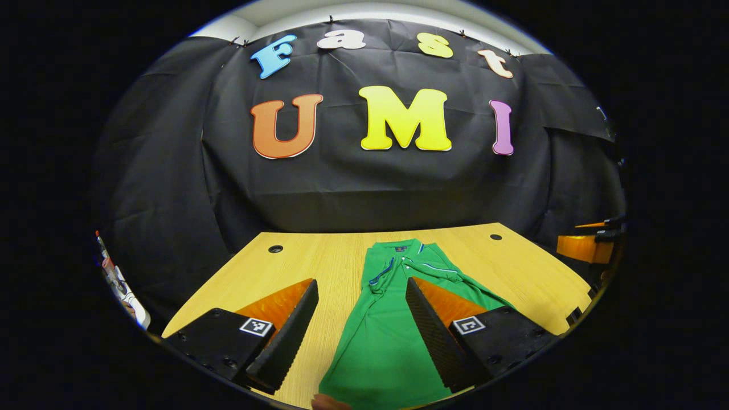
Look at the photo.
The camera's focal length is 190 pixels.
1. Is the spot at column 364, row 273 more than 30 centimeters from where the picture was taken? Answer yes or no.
Yes.
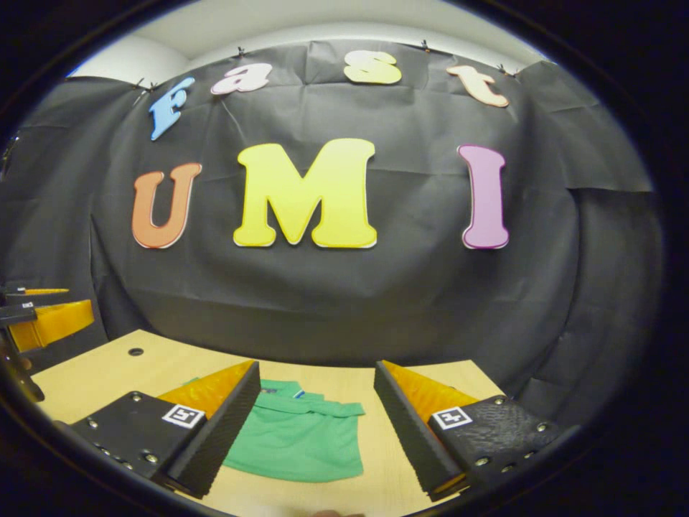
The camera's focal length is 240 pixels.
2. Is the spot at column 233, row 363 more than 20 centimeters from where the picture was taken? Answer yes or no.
Yes.
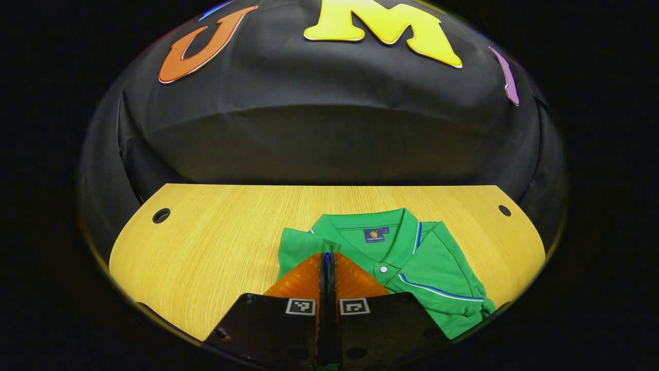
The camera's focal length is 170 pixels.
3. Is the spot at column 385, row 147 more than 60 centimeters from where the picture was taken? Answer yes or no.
No.
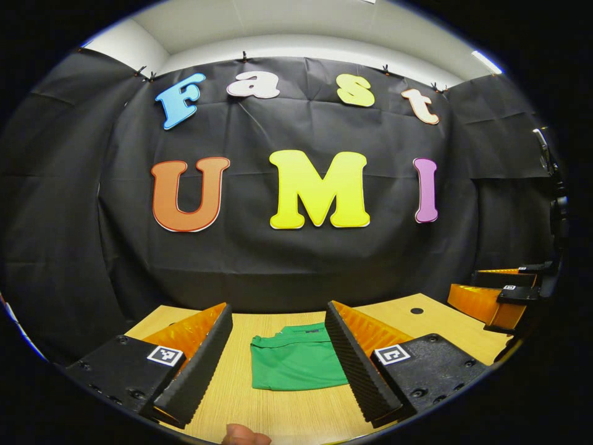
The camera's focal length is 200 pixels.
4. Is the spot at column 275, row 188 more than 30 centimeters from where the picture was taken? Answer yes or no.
Yes.
